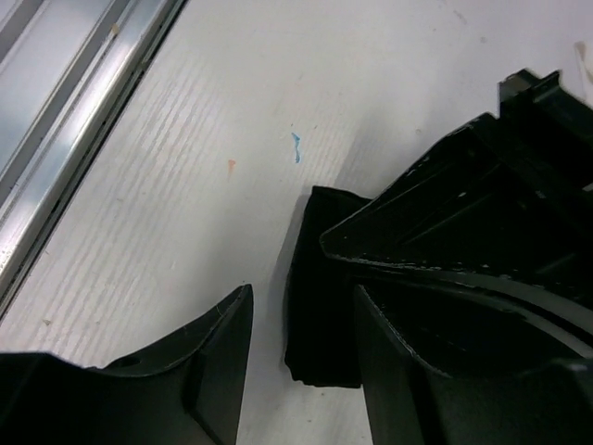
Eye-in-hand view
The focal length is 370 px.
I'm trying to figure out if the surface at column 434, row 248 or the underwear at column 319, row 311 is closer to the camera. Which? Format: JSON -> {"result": "surface at column 434, row 248"}
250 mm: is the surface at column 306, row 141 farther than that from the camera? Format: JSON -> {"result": false}
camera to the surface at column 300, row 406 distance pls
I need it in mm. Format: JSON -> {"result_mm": 179}
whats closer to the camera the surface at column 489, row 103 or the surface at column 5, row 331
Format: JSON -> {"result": "surface at column 5, row 331"}
